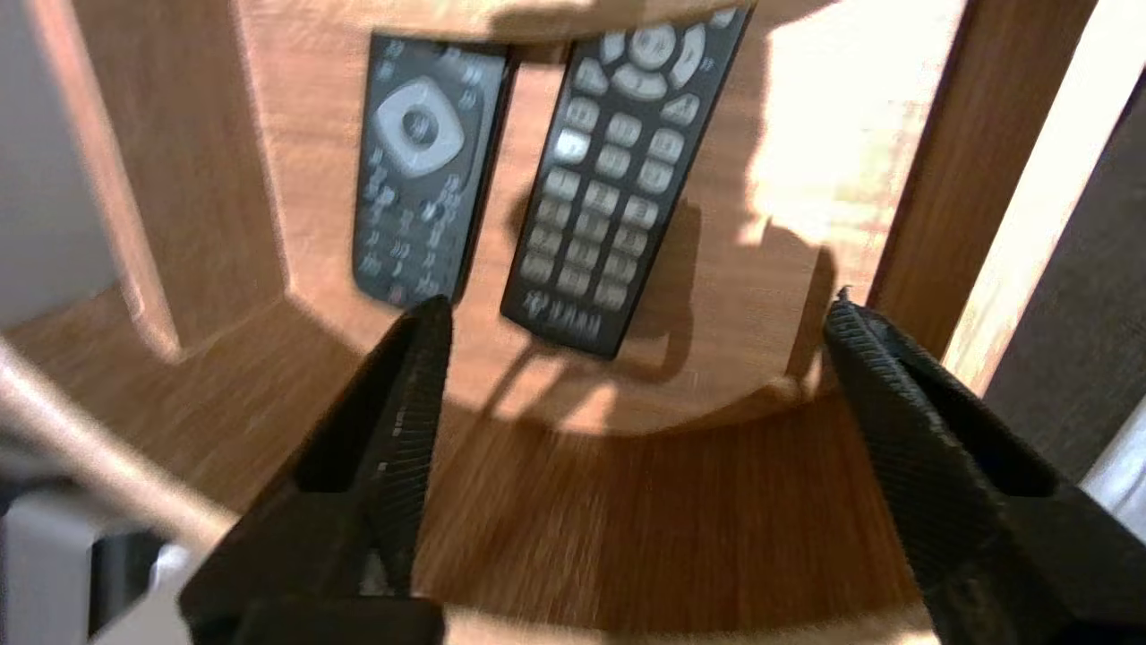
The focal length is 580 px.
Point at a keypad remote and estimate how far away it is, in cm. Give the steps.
Position in the image: (646, 74)
Edges: (548, 136), (680, 188)
Size in pixels = √((680 - 548)² + (188 - 136)²) = 142 px
Actual size ≈ 4.8 cm
Depth = focal length · actual size / size in pixels = 580 · 4.8 / 142 = 19.6 cm
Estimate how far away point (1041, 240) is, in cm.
12.7
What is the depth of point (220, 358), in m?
0.230
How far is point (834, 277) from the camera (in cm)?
20.6
